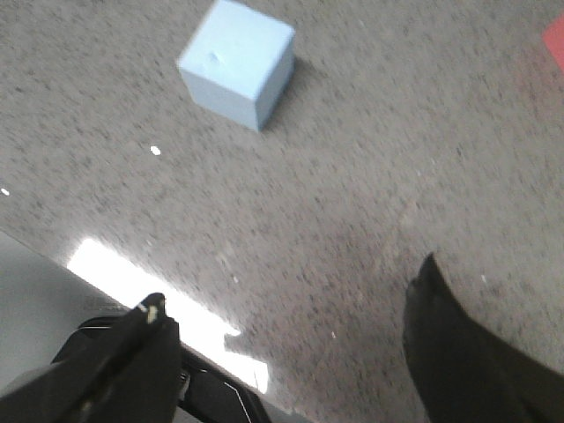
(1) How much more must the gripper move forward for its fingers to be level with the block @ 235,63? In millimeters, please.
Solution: 207 mm.
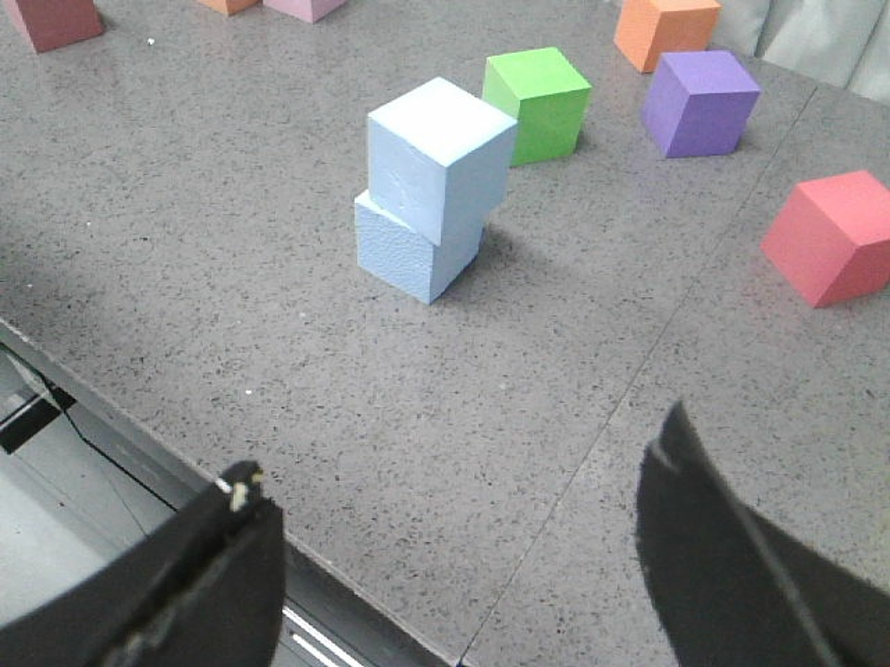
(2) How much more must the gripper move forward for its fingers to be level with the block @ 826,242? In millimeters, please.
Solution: 339 mm.
